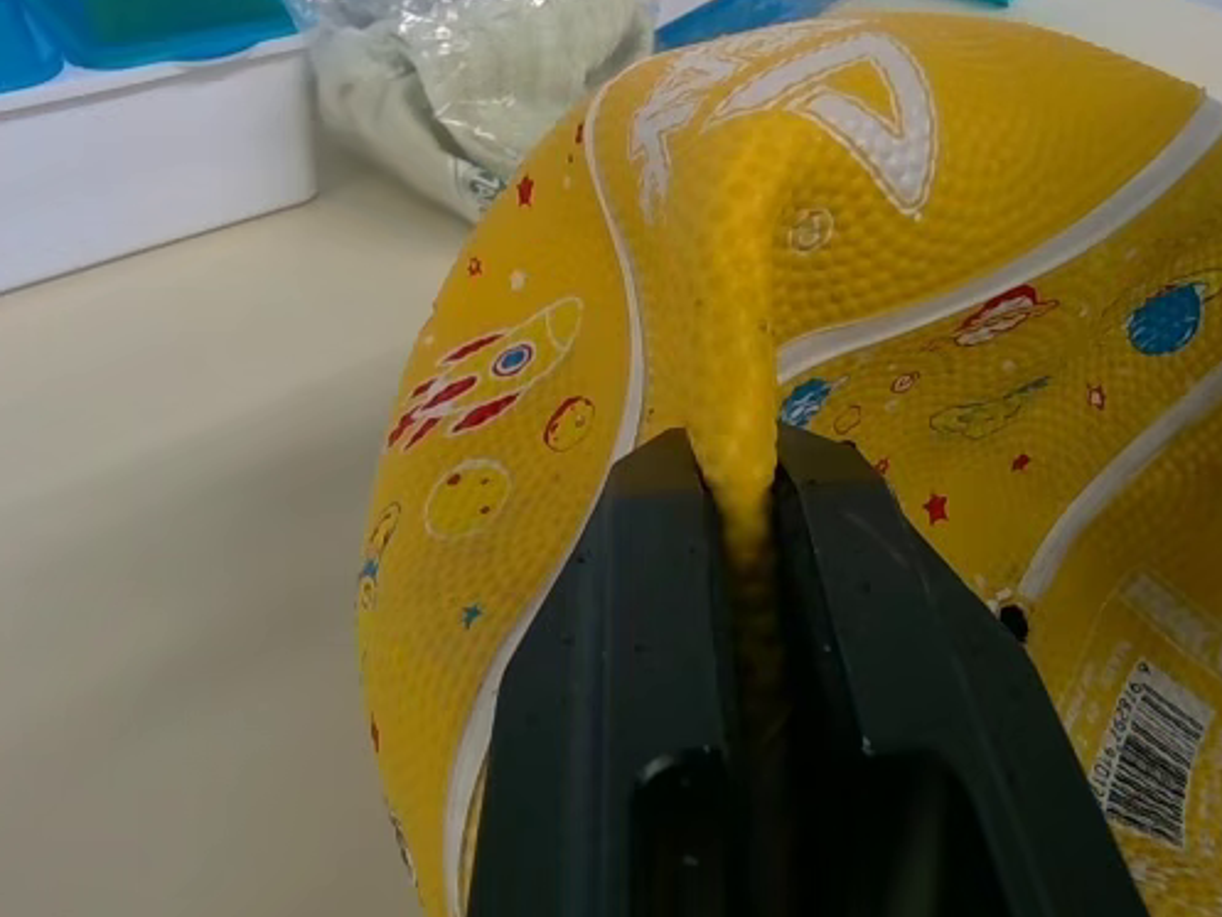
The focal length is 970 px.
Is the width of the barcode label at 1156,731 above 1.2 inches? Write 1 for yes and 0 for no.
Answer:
0
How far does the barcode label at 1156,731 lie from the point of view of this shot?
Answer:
5.6 inches.
